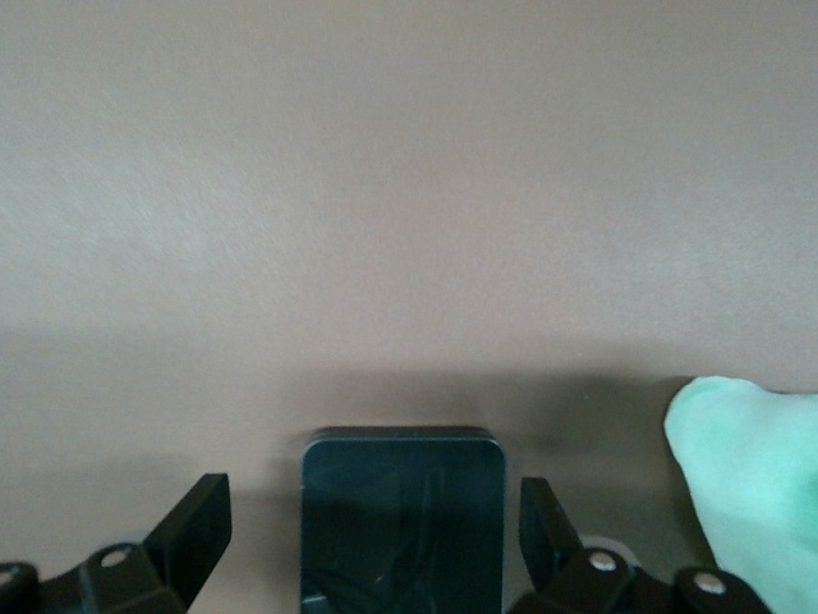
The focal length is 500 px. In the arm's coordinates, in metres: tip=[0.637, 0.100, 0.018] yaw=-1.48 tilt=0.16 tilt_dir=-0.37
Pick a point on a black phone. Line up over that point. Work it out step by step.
Black phone: at (401, 525)
Spot straight below the gripper: (379, 478)
Gap right in the image ≈ 0.008 m
Gap up in the image ≈ -0.017 m
Image right, in the arm's axes = (cos(yaw), sin(yaw)) = (cos(-1.48), sin(-1.48)) = (0.091, -0.996)
Image up, in the arm's axes = (-sin(yaw), cos(yaw)) = (0.996, 0.091)
Move = gap right × image right + gap up × image up = 0.008 × (0.091, -0.996) + (-0.017) × (0.996, 0.091) = (-0.016, -0.010) m
Goal = tip + move = (0.637, 0.100) + (-0.016, -0.010) = (0.621, 0.090) m
Length of the move = √((-0.016)² + (-0.010)²) = 0.019 m
Already lined up (within 0.02 m)? 0.019 < 0.02, so yes
